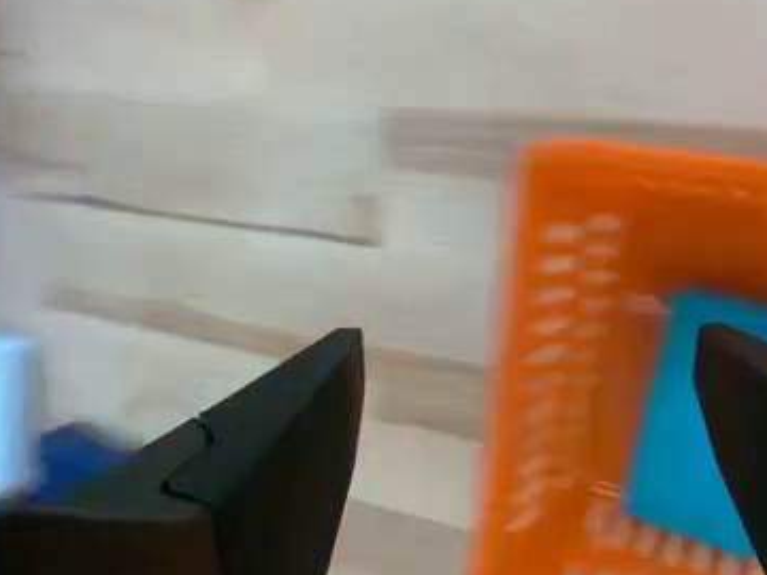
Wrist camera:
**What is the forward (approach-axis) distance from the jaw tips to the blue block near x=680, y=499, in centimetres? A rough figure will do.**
approx. 4 centimetres

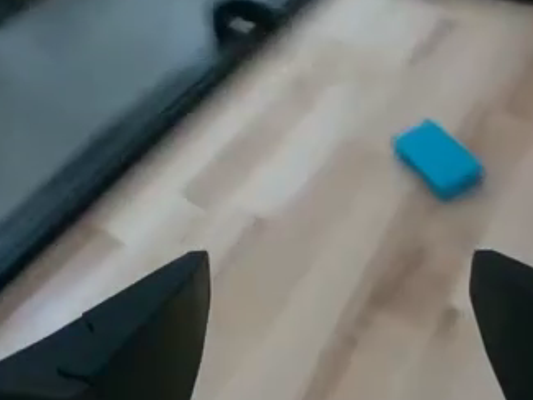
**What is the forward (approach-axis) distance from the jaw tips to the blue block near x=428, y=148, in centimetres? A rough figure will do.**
approx. 28 centimetres

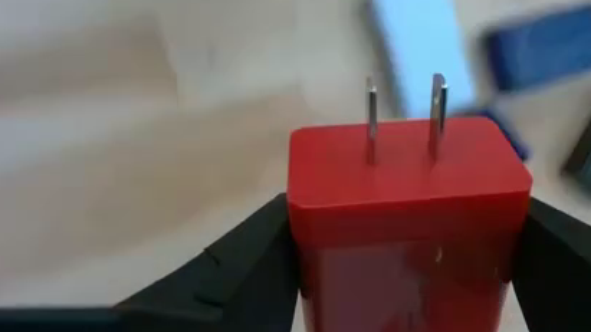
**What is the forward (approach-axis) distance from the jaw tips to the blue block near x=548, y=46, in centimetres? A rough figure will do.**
approx. 12 centimetres

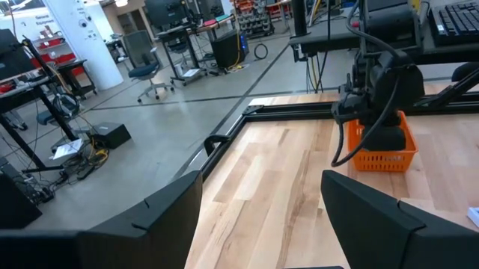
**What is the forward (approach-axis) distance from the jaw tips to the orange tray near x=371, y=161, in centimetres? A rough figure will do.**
approx. 32 centimetres

